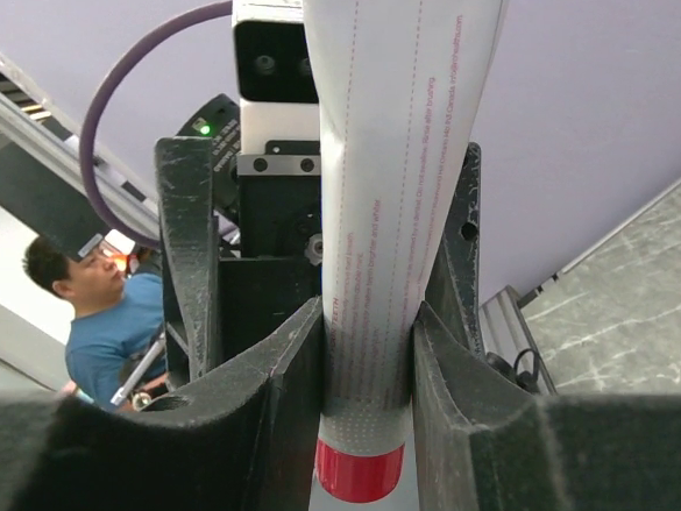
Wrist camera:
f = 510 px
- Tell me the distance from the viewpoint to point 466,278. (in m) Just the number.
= 0.189
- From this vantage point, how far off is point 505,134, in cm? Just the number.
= 69.7
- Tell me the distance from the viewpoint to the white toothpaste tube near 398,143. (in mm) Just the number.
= 98
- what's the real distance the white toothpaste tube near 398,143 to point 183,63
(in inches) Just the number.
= 28.0
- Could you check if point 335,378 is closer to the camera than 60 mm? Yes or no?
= No
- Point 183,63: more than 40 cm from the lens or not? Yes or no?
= Yes
